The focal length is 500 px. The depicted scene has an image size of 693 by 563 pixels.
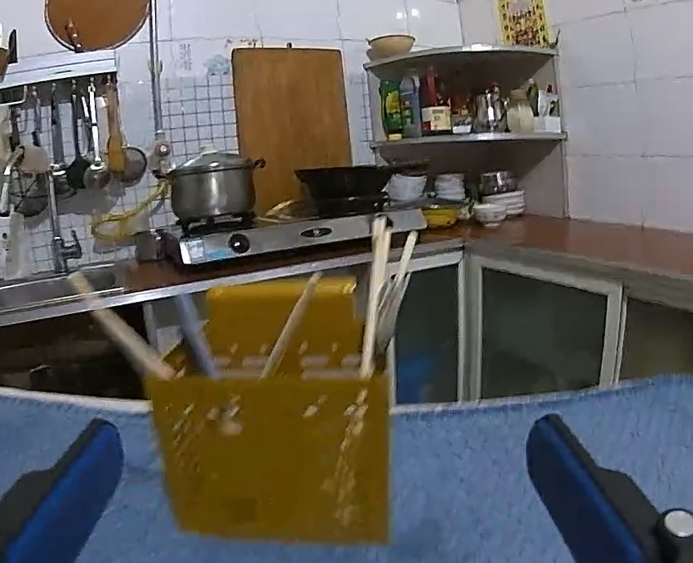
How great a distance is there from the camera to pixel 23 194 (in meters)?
1.31

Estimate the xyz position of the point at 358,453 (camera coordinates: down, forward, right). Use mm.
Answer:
(102, 281, 8)

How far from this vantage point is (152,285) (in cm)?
108.7

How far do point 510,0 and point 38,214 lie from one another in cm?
195.0

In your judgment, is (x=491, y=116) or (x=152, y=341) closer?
(x=152, y=341)

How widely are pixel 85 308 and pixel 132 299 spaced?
0.11m

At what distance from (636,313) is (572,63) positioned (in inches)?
41.78

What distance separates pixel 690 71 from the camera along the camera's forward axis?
3.753 ft

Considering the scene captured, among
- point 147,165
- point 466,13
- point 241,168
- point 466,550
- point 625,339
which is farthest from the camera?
point 466,13

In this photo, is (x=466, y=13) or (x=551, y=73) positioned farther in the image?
(x=466, y=13)

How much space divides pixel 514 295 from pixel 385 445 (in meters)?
1.12

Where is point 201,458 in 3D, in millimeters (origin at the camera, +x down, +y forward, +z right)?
(113, 291, -91)

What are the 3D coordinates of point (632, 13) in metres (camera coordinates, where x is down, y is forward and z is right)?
(-0.878, 1.260, 0.961)

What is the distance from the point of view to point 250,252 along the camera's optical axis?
1206mm

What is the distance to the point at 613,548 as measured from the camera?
0.07 m

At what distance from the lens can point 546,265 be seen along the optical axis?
1.16 meters

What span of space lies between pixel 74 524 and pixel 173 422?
219mm

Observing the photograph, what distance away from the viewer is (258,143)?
1660 millimetres

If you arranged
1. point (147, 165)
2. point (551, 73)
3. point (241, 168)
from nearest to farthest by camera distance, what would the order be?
point (241, 168), point (147, 165), point (551, 73)

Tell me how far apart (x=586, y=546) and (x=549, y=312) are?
4.050ft

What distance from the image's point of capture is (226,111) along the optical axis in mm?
1613

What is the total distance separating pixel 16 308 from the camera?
939 millimetres

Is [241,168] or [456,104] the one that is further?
[456,104]
